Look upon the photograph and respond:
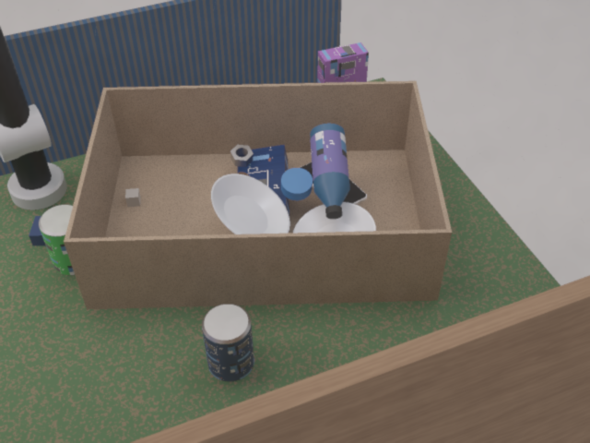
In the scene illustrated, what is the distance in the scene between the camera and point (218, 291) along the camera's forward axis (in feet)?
4.09

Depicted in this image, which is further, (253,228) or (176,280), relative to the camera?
(253,228)

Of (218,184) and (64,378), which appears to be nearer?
(64,378)

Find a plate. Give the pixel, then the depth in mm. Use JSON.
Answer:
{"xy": [249, 206], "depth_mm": 1342}

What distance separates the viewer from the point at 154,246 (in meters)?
1.17

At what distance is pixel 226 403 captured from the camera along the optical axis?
114.6 centimetres

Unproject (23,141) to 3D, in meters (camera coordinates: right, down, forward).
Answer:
(-0.487, -0.143, 1.341)

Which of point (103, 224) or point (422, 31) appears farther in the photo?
point (422, 31)

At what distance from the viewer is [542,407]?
2.636 ft

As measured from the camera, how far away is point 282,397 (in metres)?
0.60

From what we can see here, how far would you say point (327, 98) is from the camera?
1.45 metres

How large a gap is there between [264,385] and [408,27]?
2.48 m

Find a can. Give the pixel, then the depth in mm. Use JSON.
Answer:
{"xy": [229, 341], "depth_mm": 1096}

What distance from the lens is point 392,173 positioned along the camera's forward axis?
4.931 ft

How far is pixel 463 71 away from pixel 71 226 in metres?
2.26

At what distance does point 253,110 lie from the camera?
1469 mm

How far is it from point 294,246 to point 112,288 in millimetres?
316

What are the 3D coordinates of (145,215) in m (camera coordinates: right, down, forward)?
(-0.286, -0.011, 1.426)

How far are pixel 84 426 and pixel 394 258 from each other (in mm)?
541
